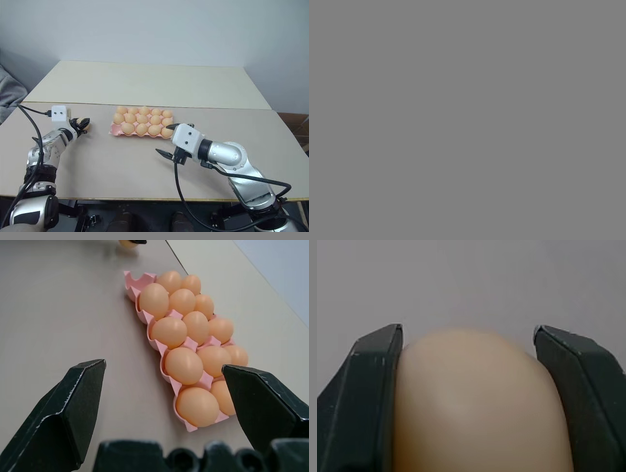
- distance the spot at (449, 447) and the pale orange loose egg @ (482, 440)
- Approx. 0.5 cm.
- distance camera the pale orange loose egg @ (482, 440)
- Approx. 7.2 cm.
- Report the depth value at the spot at (515, 401).
- Approx. 7.6 cm.
- Range to the spot at (366, 431)?
- Approx. 6.3 cm.
- Estimate the distance from the camera to the spot at (489, 423).
- Approx. 7.3 cm.
- For this image, determine the depth of the spot at (351, 422).
- Approx. 6.4 cm.
- Give me the range from the camera to the spot at (505, 357).
- Approx. 8.3 cm.
- I want to know how far the spot at (489, 423) is from the spot at (515, 401).
- Approx. 0.6 cm.
